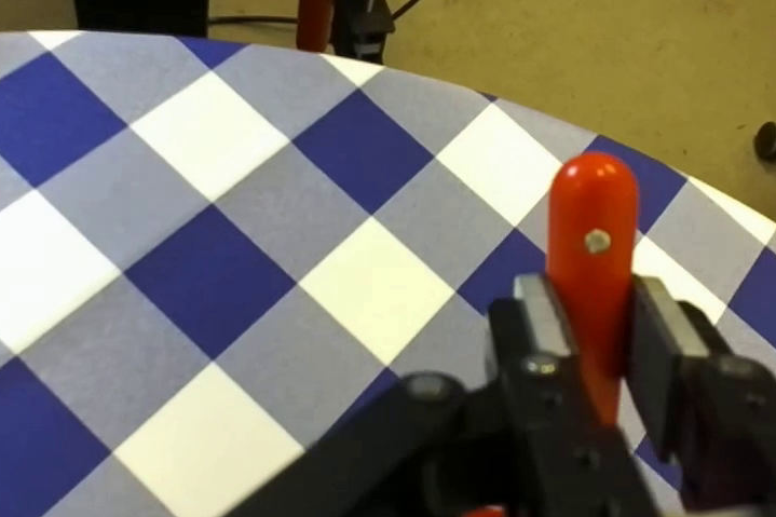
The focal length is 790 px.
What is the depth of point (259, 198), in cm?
29.7
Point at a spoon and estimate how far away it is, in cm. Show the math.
Pixel: (593, 215)
Opposite edges: (554, 286), (629, 289)
Apparent span = √((629 − 554)² + (289 − 286)²) = 75 px
Real span ≈ 1.6 cm
Distance from the camera = focal length × real span ÷ apparent span = 790 × 1.6 ÷ 75 = 16.9 cm
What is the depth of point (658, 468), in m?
0.292
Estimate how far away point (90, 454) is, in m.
0.244
